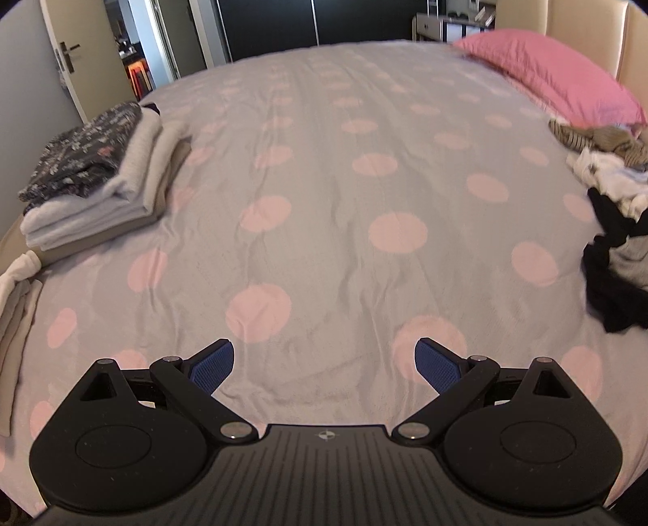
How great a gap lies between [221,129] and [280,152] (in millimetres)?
232

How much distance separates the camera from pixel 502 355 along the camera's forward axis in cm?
24.3

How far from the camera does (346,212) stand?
1.250ft

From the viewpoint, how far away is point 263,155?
496mm

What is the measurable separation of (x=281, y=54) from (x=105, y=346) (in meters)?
1.40

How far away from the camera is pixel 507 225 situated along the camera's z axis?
34.3 centimetres

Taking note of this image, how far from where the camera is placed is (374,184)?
0.41 meters

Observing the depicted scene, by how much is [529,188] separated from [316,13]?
2250 mm

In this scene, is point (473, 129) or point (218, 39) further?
point (218, 39)

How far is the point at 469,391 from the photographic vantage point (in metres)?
0.07

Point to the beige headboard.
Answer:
(583, 28)

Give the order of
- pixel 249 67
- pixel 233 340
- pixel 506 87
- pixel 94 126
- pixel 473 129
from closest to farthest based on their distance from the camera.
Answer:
pixel 233 340 < pixel 94 126 < pixel 473 129 < pixel 506 87 < pixel 249 67

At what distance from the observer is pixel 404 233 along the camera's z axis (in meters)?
0.35

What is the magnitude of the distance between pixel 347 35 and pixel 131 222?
230.2 centimetres

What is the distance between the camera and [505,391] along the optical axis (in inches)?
3.16

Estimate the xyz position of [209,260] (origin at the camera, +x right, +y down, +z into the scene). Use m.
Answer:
(-0.145, -0.009, 0.350)

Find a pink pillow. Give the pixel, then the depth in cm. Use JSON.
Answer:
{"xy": [546, 77], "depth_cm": 60.5}

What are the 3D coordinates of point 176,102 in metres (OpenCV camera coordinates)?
(-0.538, -0.589, 0.855)

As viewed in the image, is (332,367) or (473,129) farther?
(473,129)
